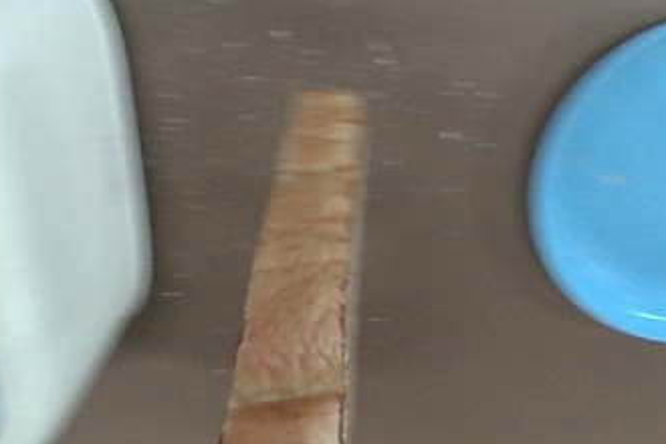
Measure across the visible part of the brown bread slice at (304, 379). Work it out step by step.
Actual size ≈ 2.0 cm
Endpoints: (234, 375), (350, 383)
Size in the image = √((350 - 234)² + (383 - 375)²) = 116 px
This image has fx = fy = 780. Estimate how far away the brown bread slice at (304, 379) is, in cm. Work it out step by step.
Depth = focal length × actual size / size in the image = 780 × 2.0 / 116 = 13.4 cm
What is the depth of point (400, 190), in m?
0.46
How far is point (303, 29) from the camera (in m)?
0.42
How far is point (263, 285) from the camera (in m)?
0.15
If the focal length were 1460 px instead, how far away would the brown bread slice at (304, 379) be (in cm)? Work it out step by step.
Depth = focal length × actual size / size in the image = 1460 × 2.0 / 116 = 25.2 cm
